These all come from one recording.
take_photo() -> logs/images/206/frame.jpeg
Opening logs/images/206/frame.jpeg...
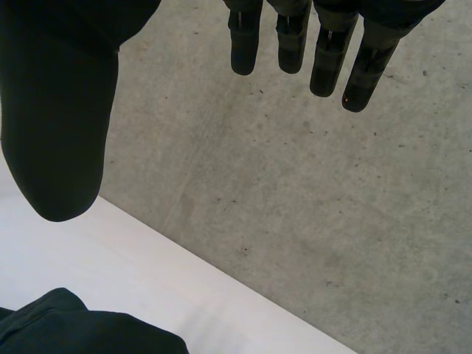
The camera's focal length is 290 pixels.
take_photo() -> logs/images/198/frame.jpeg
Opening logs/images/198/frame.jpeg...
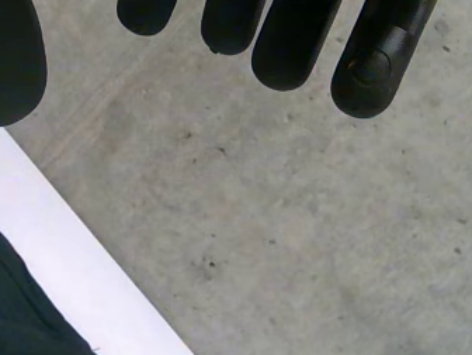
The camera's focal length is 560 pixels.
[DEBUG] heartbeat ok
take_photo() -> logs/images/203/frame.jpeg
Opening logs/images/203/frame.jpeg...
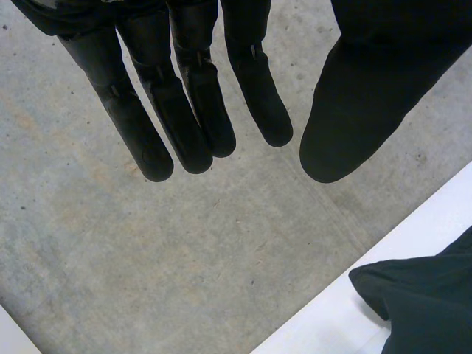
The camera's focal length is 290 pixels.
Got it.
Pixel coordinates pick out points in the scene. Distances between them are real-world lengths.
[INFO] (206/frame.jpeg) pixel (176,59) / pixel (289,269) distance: 57.7 centimeters.
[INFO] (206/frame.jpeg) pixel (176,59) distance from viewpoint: 71.7 centimeters.
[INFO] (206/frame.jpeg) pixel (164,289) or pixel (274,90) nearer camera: Pixel (164,289).
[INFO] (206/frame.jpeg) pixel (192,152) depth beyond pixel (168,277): 11.6 centimeters.
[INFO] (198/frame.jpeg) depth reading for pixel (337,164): 55.6 centimeters.
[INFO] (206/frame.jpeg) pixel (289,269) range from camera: 67.4 centimeters.
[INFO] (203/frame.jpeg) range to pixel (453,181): 57.5 centimeters.
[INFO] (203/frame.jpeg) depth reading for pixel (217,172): 54.5 centimeters.
